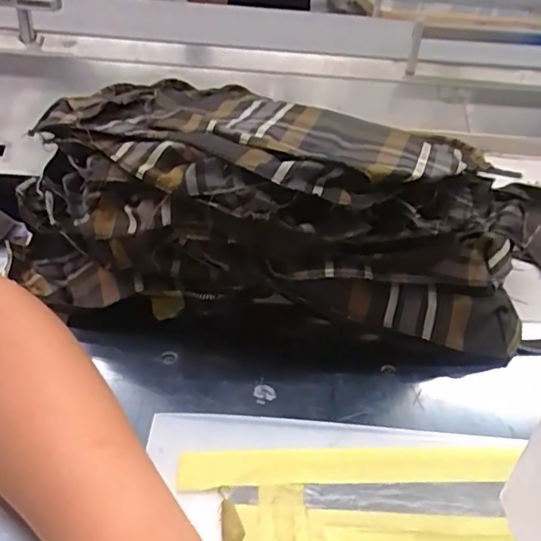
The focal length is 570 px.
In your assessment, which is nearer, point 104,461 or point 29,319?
point 104,461

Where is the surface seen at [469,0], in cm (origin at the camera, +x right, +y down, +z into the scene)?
(50.3, -68.3, 149.7)

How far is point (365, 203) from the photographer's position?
1.179ft

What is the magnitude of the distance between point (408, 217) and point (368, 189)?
0.124ft

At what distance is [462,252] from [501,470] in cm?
14.7

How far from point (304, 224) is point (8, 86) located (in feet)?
2.96

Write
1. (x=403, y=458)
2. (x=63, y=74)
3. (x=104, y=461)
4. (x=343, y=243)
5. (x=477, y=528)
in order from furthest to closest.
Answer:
(x=63, y=74) > (x=343, y=243) > (x=403, y=458) > (x=477, y=528) > (x=104, y=461)

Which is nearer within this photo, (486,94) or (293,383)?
(293,383)

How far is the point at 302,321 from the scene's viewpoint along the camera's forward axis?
43.9 cm

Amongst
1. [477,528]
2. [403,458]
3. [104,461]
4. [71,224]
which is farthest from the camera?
[71,224]

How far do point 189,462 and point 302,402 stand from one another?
0.269 feet

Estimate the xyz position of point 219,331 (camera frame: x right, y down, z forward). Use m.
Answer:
(-0.038, 0.045, 0.425)

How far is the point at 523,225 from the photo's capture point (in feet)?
1.45

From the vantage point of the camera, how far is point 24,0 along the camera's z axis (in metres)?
1.04

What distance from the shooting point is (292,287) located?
0.39m

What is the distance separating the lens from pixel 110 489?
0.23 metres

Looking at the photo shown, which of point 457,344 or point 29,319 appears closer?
point 29,319

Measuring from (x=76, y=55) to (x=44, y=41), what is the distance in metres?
0.07

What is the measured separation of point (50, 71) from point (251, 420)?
0.98 m

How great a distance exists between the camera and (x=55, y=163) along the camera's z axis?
0.44m

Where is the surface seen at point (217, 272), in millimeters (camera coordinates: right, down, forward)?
(-37, 2, 406)

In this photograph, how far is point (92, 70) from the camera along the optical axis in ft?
3.52

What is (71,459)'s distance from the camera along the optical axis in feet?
0.79
